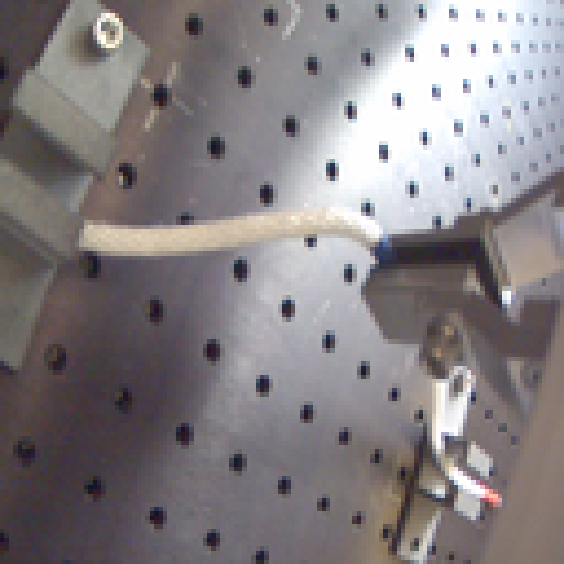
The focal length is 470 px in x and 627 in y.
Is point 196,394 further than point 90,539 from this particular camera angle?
Yes

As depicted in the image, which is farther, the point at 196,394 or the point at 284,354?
the point at 284,354

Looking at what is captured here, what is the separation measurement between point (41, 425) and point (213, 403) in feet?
0.201

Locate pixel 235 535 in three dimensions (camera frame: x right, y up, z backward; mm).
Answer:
(-20, -73, -170)

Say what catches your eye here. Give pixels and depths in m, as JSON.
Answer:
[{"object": "grey clip", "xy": [55, 165], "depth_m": 0.124}]

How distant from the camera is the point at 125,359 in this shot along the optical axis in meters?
0.144

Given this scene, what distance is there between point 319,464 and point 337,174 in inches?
3.74

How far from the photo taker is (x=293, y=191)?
0.598 ft

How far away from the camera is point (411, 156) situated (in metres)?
0.226

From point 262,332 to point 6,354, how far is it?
0.093 meters

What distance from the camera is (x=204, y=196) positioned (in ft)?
0.523

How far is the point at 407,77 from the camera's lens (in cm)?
22.4

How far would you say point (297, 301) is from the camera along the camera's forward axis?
0.185 metres

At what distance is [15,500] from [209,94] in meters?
0.122

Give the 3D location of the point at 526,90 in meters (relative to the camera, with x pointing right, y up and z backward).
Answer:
(0.186, 0.114, -0.314)

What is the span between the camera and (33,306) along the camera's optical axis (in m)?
0.122

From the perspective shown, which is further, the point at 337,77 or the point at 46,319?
the point at 337,77

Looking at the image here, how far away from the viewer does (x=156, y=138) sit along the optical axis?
14.8cm
